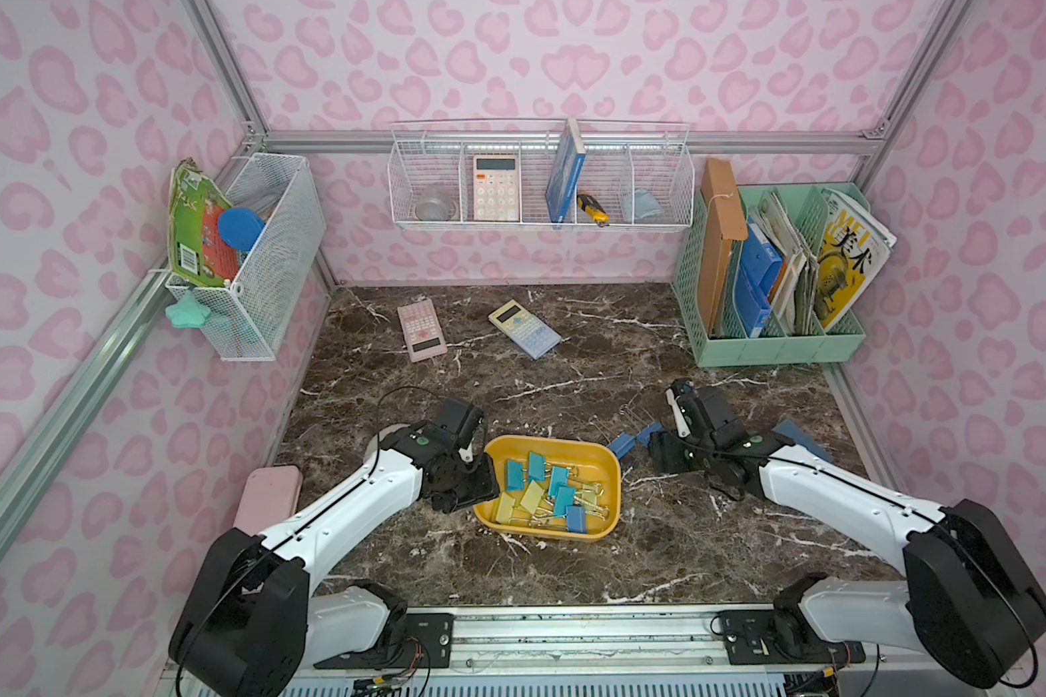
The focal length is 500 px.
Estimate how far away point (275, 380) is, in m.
1.05
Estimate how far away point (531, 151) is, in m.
0.96
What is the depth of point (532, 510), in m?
0.86
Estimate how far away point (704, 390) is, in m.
0.71
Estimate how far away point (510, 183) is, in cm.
96.0
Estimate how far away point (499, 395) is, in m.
1.03
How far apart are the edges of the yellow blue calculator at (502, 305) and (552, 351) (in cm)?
17.1
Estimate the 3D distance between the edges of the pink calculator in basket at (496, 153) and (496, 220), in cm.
13.0
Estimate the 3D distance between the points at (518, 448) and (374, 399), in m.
0.33
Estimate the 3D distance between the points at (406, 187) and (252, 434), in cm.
57.1
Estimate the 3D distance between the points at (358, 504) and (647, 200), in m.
0.79
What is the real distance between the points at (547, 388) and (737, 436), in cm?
43.7
